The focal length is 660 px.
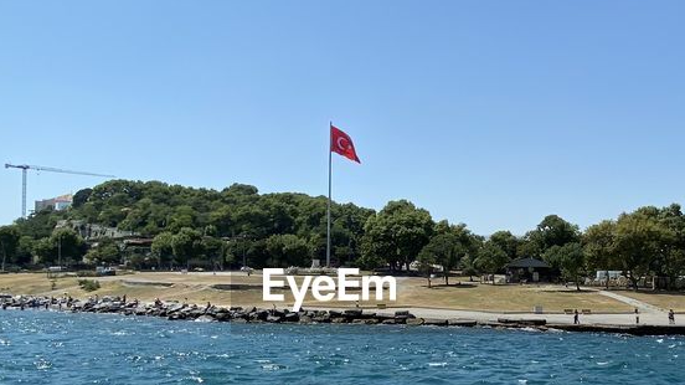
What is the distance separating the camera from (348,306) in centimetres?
5619

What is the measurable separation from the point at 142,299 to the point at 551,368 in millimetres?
49245

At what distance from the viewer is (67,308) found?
65.7m

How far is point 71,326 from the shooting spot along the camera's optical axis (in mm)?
50402

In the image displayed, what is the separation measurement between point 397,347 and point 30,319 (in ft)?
112

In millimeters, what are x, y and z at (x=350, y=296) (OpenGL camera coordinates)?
(1174, -10895, -67647)

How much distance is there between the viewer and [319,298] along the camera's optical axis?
210 ft

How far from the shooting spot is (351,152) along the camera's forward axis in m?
62.1

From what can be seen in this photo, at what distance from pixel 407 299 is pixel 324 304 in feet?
30.4

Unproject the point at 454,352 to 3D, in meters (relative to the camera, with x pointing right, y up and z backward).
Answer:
(5.92, -8.40, -33.17)

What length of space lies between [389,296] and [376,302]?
7082mm

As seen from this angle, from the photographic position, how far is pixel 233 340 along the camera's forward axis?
130ft

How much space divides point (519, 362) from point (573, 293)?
40494 millimetres

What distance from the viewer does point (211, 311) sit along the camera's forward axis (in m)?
55.4

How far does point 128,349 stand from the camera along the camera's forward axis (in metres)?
35.7

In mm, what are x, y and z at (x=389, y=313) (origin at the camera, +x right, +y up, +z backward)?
(3695, -9294, -49156)

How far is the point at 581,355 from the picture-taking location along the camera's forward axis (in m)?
31.4
